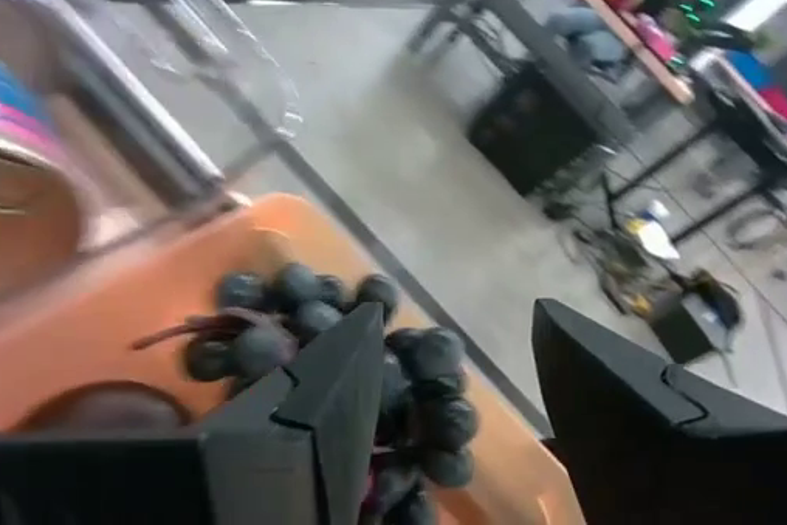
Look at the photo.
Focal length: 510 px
**Forward gap along the tool axis between gripper tips and the tuna can at (5, 202)? (Unit: m) A rough figure will do. Leave out the unit.**
0.04

**My hand camera: how far up or down to the tuna can at (5, 202) from my aim? (Unit: m) A rough figure will do.**
0.02 up

**In end-effector terms, how much left/right and up/down until the tool tip points at the orange tray at (5, 364)? (Unit: m) A rough figure will do.**
0.11 to the left, then 0.02 down

**Find the left/right offset of the tuna can at (5, 202) relative to the tips of the gripper. (Unit: m) A rough figure will do.**
0.12 to the left

**Can you tell how far the orange tray at (5, 364) is from the camera? (Unit: m) A rough figure will do. Leave out the unit.**
0.12

